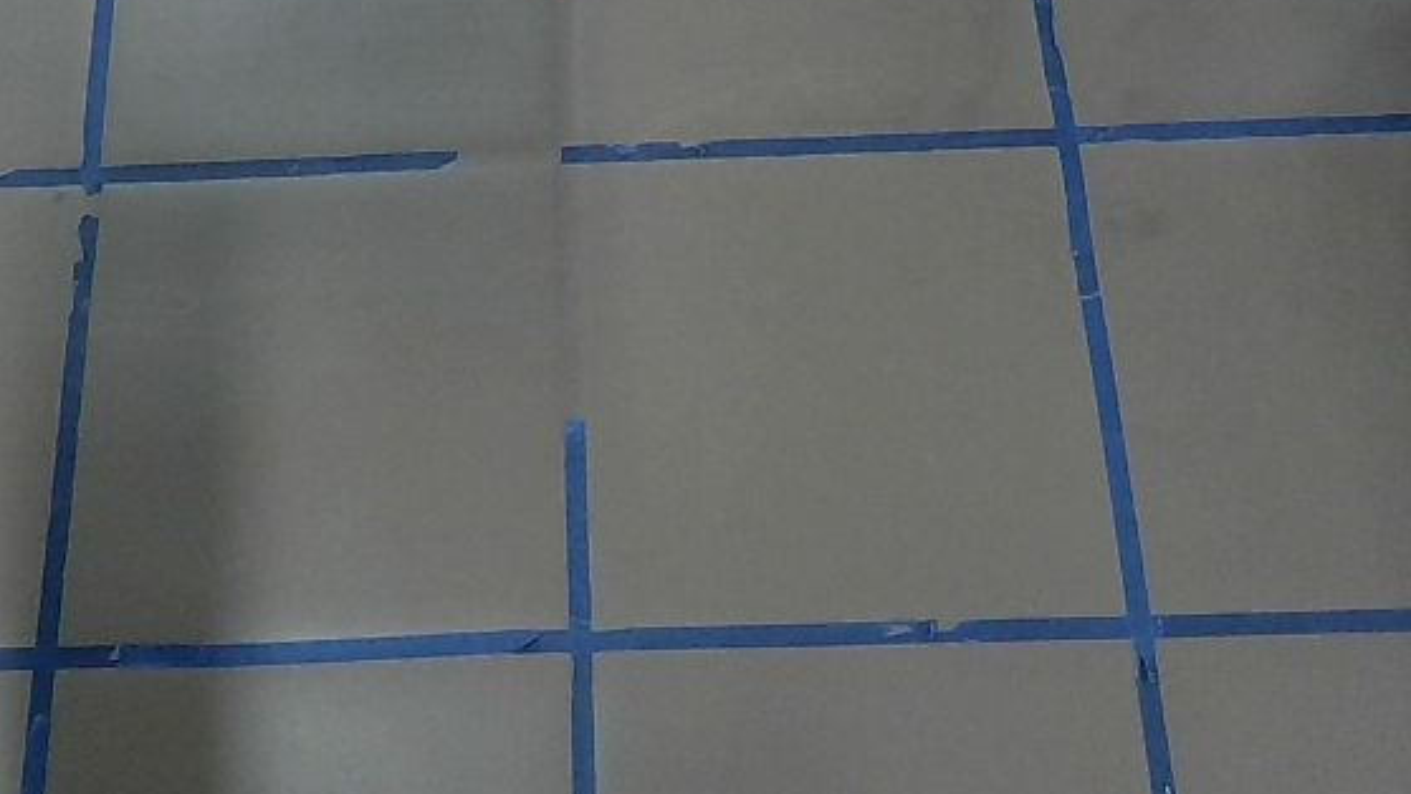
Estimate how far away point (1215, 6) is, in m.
0.90
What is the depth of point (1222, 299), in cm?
83.5
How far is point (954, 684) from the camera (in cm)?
77.0
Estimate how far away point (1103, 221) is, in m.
0.85
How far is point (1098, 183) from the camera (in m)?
0.86
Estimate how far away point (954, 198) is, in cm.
86.3
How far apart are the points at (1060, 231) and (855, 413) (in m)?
0.14
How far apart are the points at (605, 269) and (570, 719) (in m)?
0.21
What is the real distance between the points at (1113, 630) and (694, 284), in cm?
24.4
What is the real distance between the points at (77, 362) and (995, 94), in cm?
47.2
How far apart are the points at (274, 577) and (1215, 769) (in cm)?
41.6
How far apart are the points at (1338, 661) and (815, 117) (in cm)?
34.0
